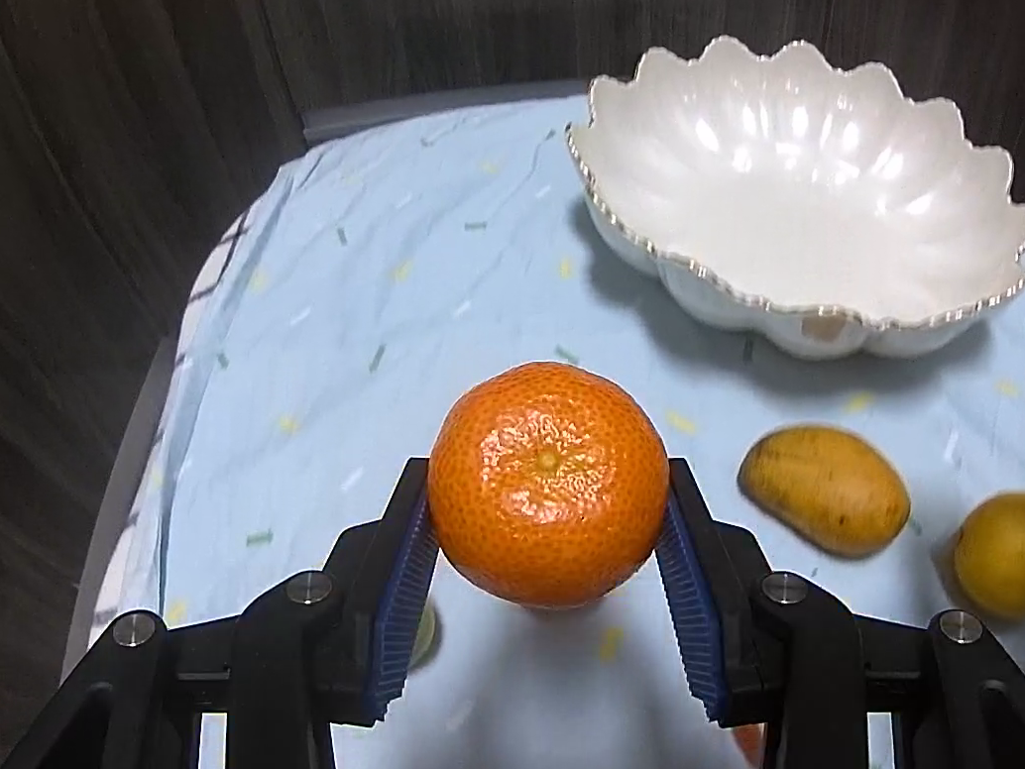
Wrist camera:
To move the white shell-shaped bowl @ [825, 211] farther from the middle of the picture, which way would it have to go, left or right?
A. right
B. left
A.
Which direction of camera yaw, left or right, would take the white shell-shaped bowl @ [825, 211] farther from the middle of the image?
A. left
B. right
A.
